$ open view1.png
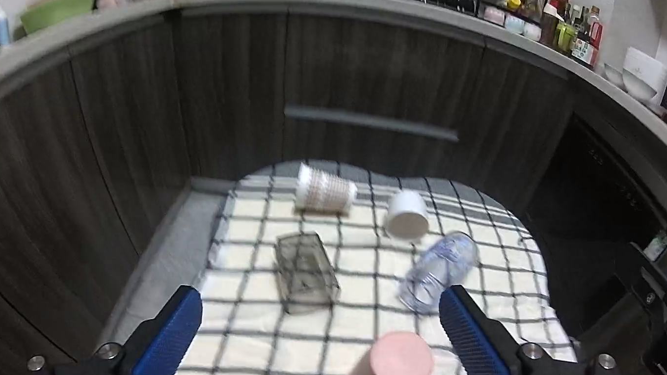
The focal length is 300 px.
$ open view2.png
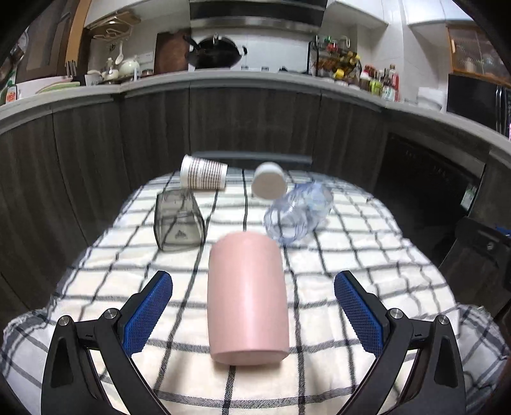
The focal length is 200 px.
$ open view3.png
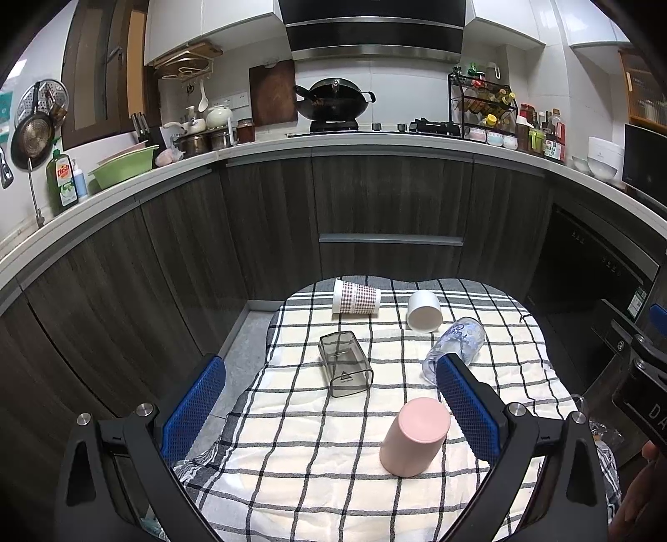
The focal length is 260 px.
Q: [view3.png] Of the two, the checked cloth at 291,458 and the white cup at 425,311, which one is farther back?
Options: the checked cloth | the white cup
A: the white cup
